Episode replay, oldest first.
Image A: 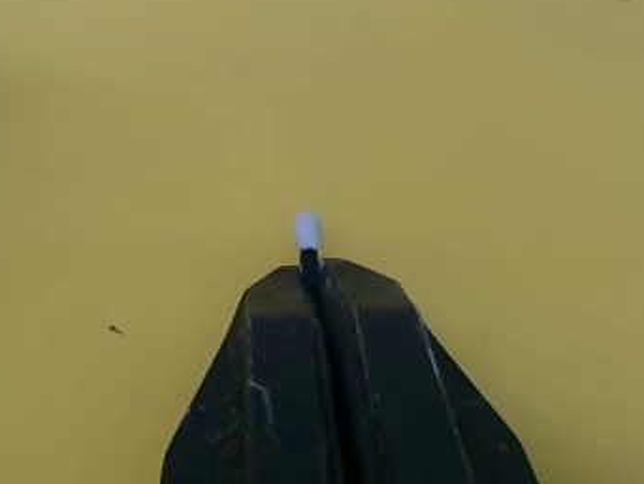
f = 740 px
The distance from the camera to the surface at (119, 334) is 10.2 cm.
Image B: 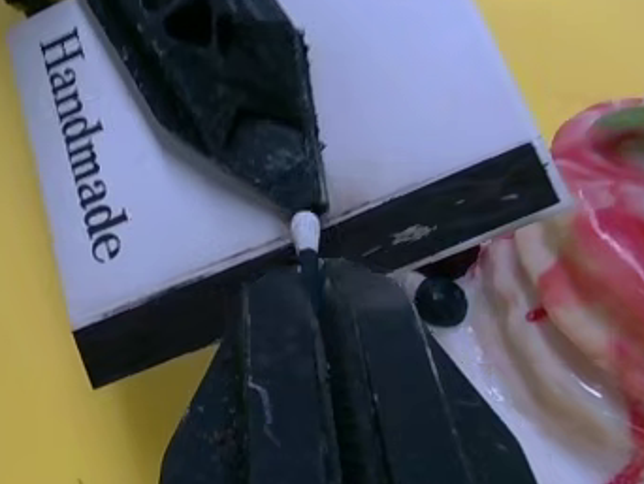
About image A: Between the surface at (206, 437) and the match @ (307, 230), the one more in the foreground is the surface at (206, 437).
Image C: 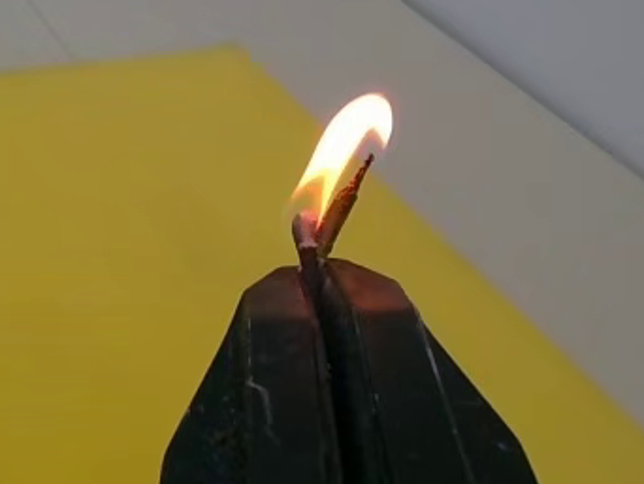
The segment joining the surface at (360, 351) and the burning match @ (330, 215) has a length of 3.6 cm.
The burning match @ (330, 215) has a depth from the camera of 10.7 cm.
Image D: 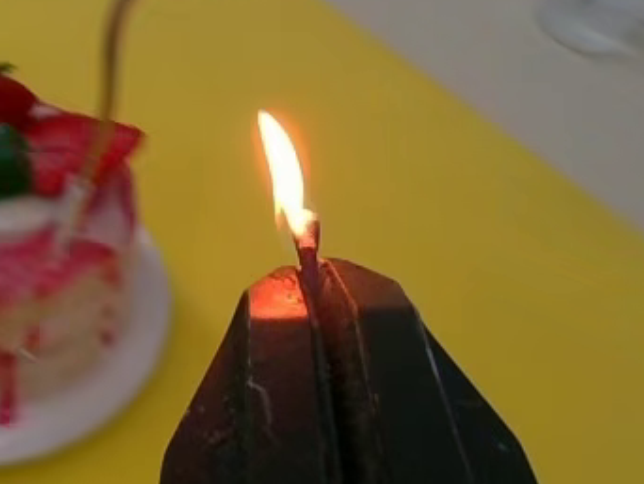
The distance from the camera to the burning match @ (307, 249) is 9.9 cm.
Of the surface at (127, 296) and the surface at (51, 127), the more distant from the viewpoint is the surface at (127, 296).
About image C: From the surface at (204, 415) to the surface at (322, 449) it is 1.2 cm.
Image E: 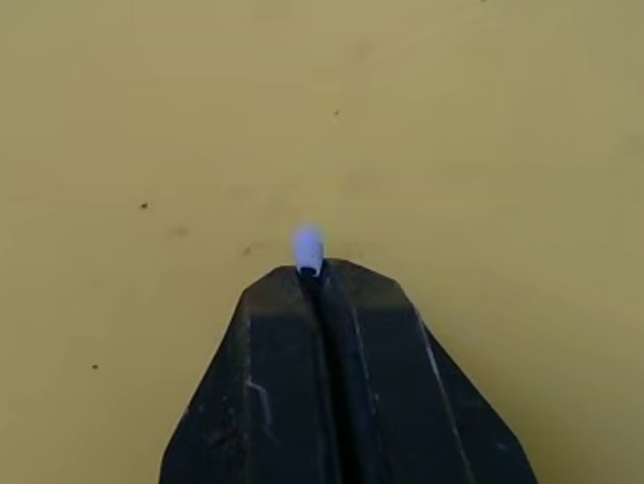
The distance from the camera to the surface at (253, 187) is 12.1 cm.
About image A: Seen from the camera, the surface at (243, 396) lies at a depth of 6.9 cm.
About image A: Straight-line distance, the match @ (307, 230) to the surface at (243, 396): 4.7 cm.
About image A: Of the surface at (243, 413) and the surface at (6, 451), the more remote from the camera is the surface at (6, 451).
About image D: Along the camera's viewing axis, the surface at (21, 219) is 18.3 cm out.
